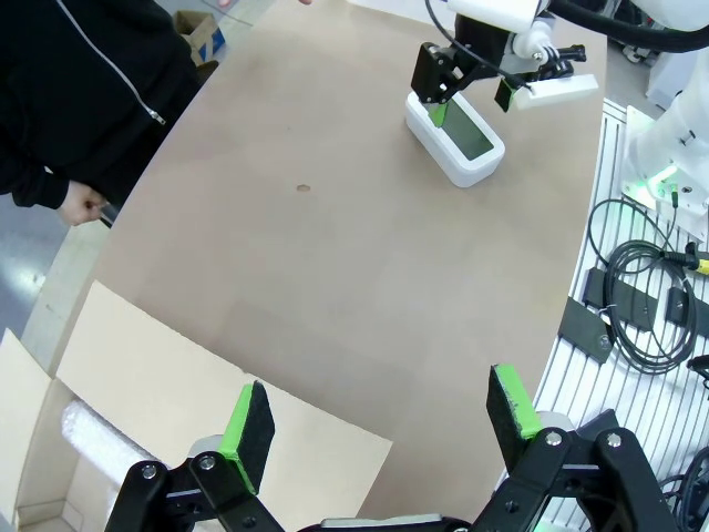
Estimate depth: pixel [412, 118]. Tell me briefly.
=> Close to 486 millimetres.
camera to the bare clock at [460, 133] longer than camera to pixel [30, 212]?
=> No.
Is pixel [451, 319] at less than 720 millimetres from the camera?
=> Yes.
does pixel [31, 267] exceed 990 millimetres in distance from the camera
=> Yes.
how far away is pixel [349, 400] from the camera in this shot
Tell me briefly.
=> Around 427 millimetres.
